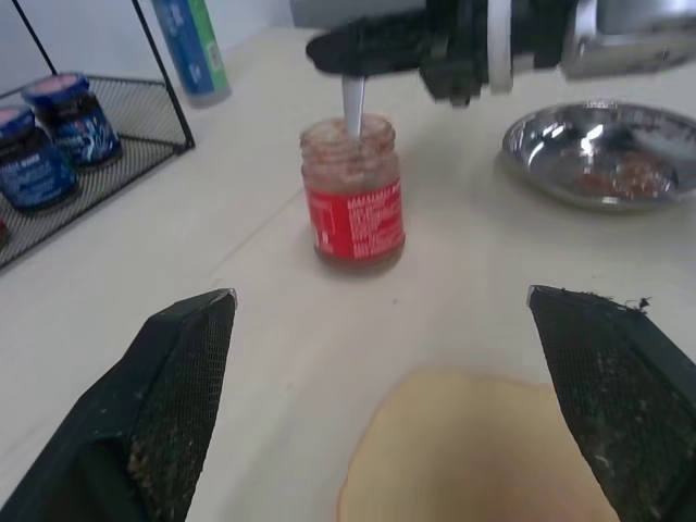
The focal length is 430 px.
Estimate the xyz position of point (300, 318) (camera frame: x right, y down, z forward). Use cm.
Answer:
(-2.7, 3.2, 25.0)

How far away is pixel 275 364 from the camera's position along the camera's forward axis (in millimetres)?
228

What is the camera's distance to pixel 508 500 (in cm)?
15.5

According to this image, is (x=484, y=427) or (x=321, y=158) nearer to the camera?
(x=484, y=427)

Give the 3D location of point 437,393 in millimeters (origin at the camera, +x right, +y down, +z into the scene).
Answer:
(41, 58, 192)

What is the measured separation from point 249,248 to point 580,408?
25.6 cm

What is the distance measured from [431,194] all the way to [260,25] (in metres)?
0.636

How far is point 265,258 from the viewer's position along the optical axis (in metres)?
0.295

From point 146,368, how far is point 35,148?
1.276ft

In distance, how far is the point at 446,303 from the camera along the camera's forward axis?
0.243m

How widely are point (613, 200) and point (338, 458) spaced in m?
0.228

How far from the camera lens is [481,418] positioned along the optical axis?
0.181 m

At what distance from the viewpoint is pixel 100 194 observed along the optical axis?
0.395 meters

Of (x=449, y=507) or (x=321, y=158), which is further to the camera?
(x=321, y=158)

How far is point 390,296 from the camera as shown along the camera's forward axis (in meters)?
0.254

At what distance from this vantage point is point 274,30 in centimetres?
77.2
